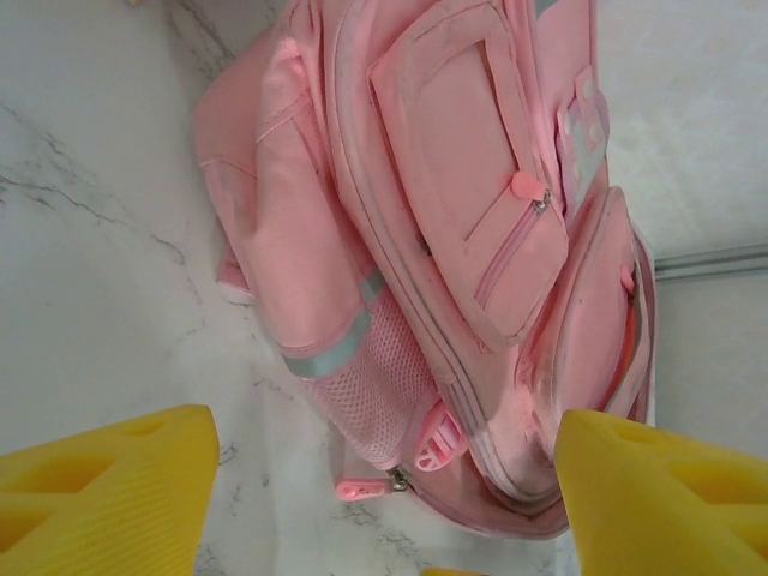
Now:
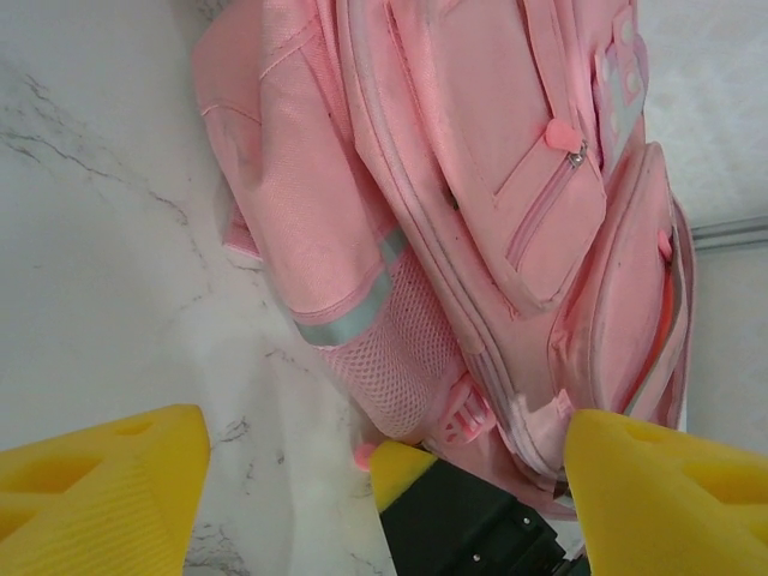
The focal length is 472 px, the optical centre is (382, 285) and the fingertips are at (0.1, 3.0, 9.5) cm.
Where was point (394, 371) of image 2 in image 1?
[372, 400]
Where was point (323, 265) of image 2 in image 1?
[309, 306]
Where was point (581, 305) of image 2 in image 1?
[545, 338]
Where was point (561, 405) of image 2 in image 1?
[528, 430]
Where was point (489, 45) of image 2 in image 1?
[459, 109]
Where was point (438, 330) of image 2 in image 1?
[413, 361]
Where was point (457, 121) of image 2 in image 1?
[431, 179]
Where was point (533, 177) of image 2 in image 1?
[500, 223]
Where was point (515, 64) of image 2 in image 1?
[483, 124]
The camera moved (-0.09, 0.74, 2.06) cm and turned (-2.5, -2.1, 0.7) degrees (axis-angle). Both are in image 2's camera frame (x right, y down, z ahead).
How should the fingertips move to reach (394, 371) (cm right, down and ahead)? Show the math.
In image 1: (372, 400)
Lens distortion: small
Without the rotation = (372, 400) rotated by (2.5, 2.1, -0.7) degrees = (391, 378)
Parallax in y = 378 − 371 = 7 px, too small to triangulate
Depth ≈ 19.9 cm
Right of the camera = (x − centre x) × depth / focal length = (394 − 382) × 19.9 / 472 = 0.5 cm
Down from the camera = (y − centre y) × depth / focal length = (371 − 285) × 19.9 / 472 = 3.6 cm
Offset = (right, down, depth) − fingertips = (0.5, 3.6, 19.9) − (0.1, 3.0, 9.5) = (0.4, 0.6, 10.4) cm
If I closed now, would that point be between the fingertips? no
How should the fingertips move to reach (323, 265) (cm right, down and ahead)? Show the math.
In image 1: (309, 306)
Lens distortion: small
Without the rotation = (309, 306) rotated by (2.5, 2.1, -0.7) degrees = (327, 286)
Parallax in y = 286 − 265 = 21 px
Pixels from centre = 286 − 285 = 1 px
Depth = (focal length × move down − pixels from centre × move ahead) / parallax = (472 × 0.74 − 1 × 2.06) / 21 = (349.28 − 2.06) / 21 = 347.22 / 21 = 16.5 cm
Right of the camera = (x − centre x) × depth / focal length = (323 − 382) × 16.5 / 472 = -2.1 cm
Down from the camera = (y − centre y) × depth / focal length = (265 − 285) × 16.5 / 472 = -0.7 cm
Offset = (right, down, depth) − fingertips = (-2.1, -0.7, 16.5) − (0.1, 3.0, 9.5) = (-2.2, -3.7, 7.0) cm
If I closed now, would that point be between the fingertips? no
